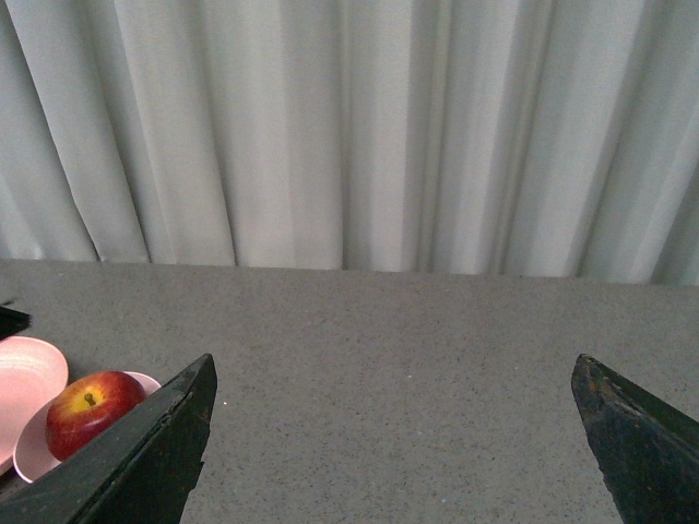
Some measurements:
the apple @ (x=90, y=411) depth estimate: 34.9 cm
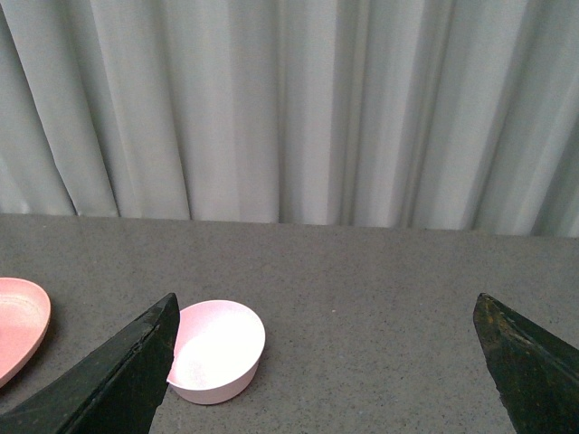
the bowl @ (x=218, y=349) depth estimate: 44.2 cm
